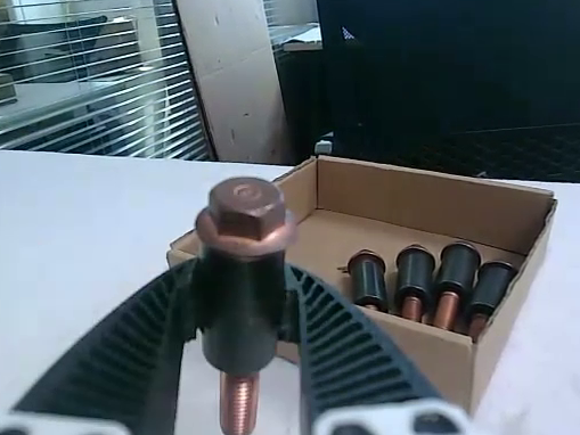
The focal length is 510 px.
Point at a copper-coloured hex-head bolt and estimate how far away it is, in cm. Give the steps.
Pixel: (247, 223)
Edges: (208, 202), (295, 235)
Size in the image = √((295 − 208)² + (235 − 202)²) = 93 px
True size ≈ 2.1 cm
Depth = focal length × true size / size in the image = 510 × 2.1 / 93 = 11.5 cm
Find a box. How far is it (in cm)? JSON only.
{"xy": [351, 206], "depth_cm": 37.4}
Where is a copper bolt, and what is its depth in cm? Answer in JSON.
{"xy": [239, 392], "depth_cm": 13.4}
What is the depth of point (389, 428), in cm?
7.6
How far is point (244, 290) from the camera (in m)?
0.12
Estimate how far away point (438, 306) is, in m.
0.26
